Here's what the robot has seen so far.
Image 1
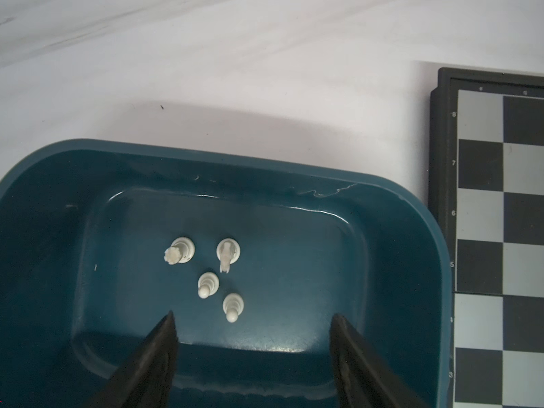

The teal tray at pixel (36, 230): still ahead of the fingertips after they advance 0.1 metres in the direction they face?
No
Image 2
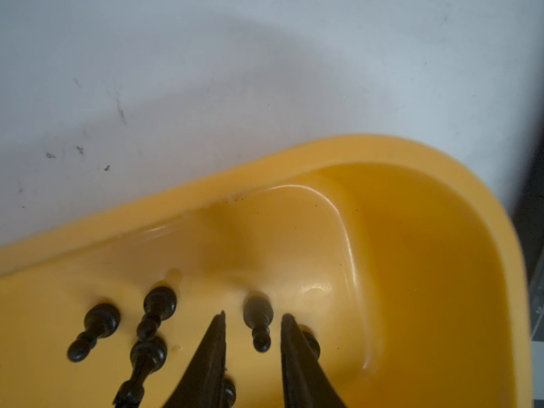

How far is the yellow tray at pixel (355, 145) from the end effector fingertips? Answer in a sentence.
I estimate 0.079 metres.
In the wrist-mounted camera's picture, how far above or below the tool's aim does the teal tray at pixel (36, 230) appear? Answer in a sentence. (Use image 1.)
That's 0.010 metres up, gripper frame.
